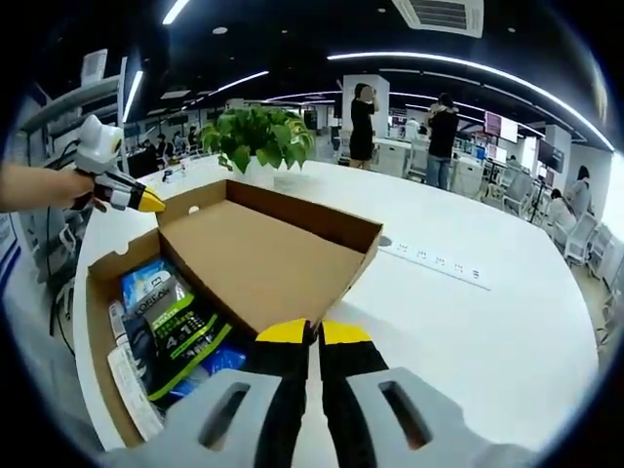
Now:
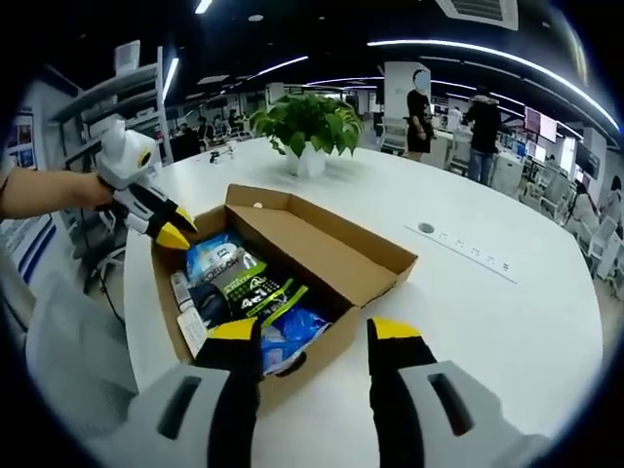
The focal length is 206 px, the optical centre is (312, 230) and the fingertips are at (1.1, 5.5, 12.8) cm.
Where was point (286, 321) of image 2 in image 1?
[212, 363]
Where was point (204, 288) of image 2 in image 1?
[137, 321]
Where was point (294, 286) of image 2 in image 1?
[219, 324]
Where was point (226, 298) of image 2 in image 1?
[154, 335]
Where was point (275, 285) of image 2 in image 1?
[200, 321]
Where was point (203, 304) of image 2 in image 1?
[134, 341]
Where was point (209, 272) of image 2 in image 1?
[141, 304]
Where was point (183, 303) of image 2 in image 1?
[119, 338]
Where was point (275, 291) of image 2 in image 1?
[200, 328]
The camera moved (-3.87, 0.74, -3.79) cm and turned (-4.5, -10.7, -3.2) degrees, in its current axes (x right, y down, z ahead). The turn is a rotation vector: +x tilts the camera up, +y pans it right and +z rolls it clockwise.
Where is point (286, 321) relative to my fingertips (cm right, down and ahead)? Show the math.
In image 1: (212, 363)
Lens distortion: too large to triangulate
Depth by eye ≈ 19.5 cm
Right of the camera ≈ -2.7 cm
Down from the camera ≈ 9.3 cm
From the fingertips = (right, down, depth) - fingertips = (-2.7, 9.3, 19.5) - (1.1, 5.5, 12.8) = (-3.8, 3.8, 6.7) cm
If I closed now, would that point be between the fingertips? no
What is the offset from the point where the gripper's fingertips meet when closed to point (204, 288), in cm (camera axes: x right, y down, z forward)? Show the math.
In image 1: (137, 321)
Lens distortion: too large to triangulate
Depth by eye ≈ 24.7 cm
Right of the camera ≈ -14.9 cm
Down from the camera ≈ 7.9 cm
From the fingertips = (right, down, depth) - fingertips = (-14.9, 7.9, 24.7) - (1.1, 5.5, 12.8) = (-16.0, 2.4, 11.9) cm
If I closed now, would that point be between the fingertips? no
